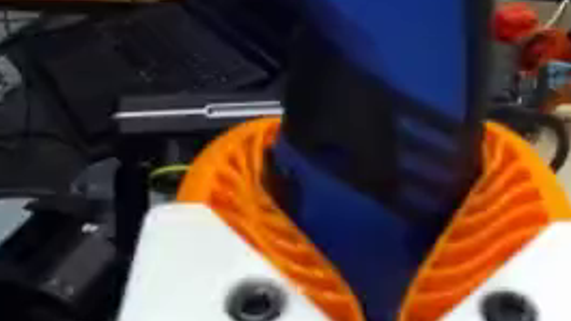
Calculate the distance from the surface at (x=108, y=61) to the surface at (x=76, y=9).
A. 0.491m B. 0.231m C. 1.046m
A
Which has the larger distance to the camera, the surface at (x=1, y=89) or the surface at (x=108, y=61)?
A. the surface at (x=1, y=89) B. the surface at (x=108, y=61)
A
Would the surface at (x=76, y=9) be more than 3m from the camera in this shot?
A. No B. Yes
A
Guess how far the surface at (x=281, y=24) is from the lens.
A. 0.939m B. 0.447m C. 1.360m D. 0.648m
A
